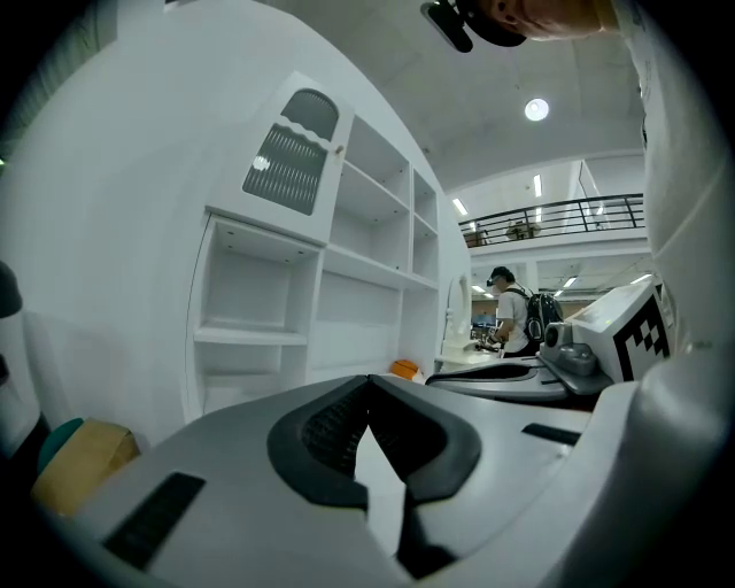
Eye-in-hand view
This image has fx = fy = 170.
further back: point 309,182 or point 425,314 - Point 425,314
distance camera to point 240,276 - 537 mm
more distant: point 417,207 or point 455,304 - Point 455,304
